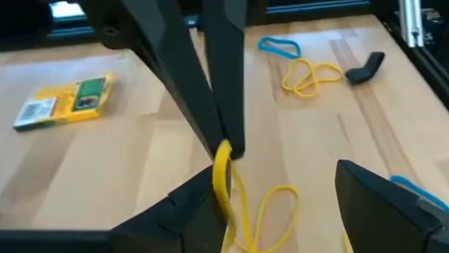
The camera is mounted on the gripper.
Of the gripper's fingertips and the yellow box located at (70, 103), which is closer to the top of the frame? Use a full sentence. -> The yellow box located at (70, 103) is nearer the top of the frame than the gripper's fingertips.
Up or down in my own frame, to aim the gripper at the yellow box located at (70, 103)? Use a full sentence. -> For pointing at the yellow box located at (70, 103), the required vertical shift in the end effector's frame is down.
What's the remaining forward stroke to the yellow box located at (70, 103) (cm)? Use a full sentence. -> The yellow box located at (70, 103) lies ahead of the gripper tips, along the gripper axis, by 25.8 cm.
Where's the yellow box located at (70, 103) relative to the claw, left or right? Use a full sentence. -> Measured against the claw, the yellow box located at (70, 103) lies left.
